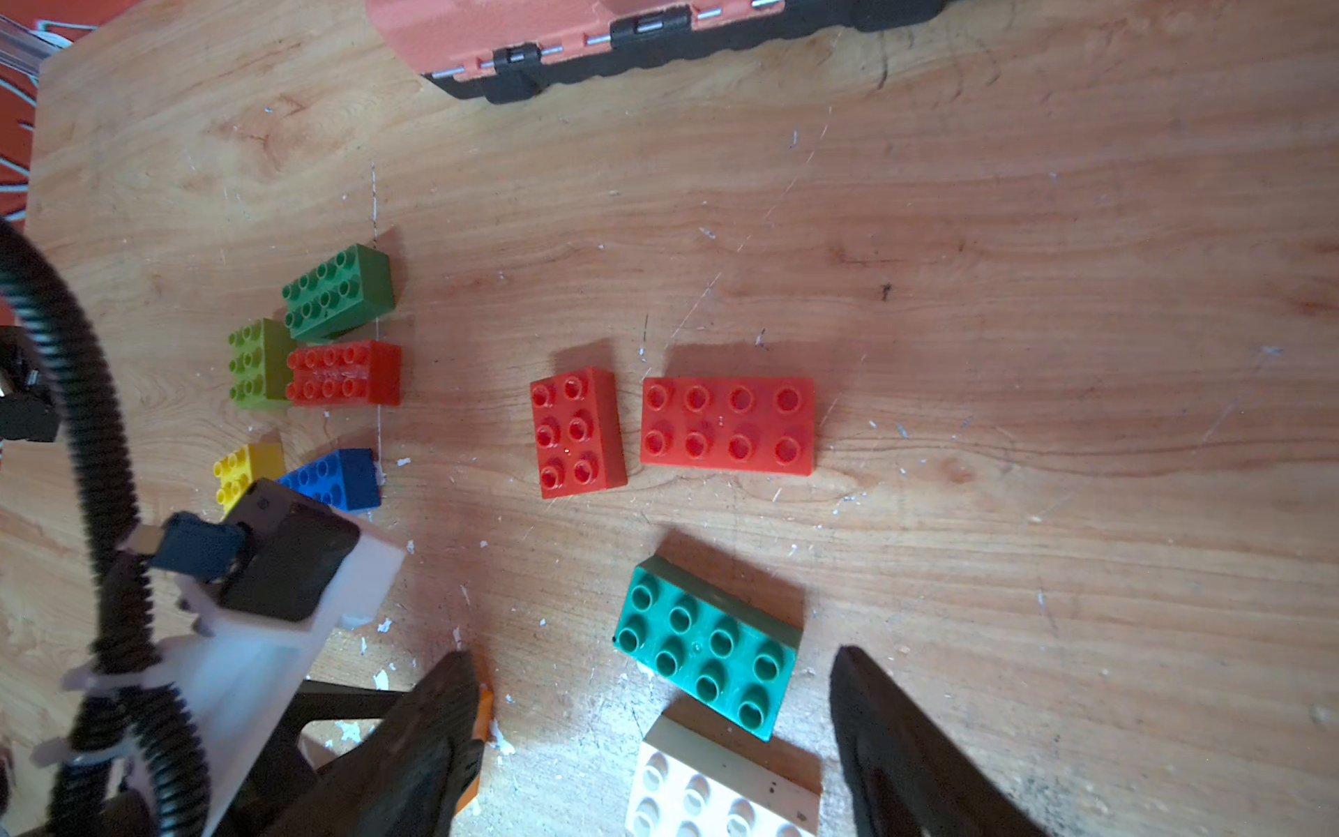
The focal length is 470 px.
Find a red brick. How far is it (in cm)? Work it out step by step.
Position in the image: (727, 426)
Opposite edges: (644, 425), (815, 427)
Apparent span = √((815 − 644)² + (427 − 425)²) = 171 px
Actual span ≈ 6.3 cm
Distance = focal length × actual span / apparent span = 470 × 6.3 / 171 = 17.3 cm
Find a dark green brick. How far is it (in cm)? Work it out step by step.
Position in the image: (707, 649)
Opposite edges: (625, 602), (785, 687)
Apparent span = √((785 − 625)² + (687 − 602)²) = 181 px
Actual span ≈ 6.2 cm
Distance = focal length × actual span / apparent span = 470 × 6.2 / 181 = 16.1 cm
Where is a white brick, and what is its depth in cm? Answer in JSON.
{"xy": [716, 790], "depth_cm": 16.4}
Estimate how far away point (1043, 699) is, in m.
0.145
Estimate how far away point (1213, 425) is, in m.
0.134
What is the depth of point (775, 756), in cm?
17.5
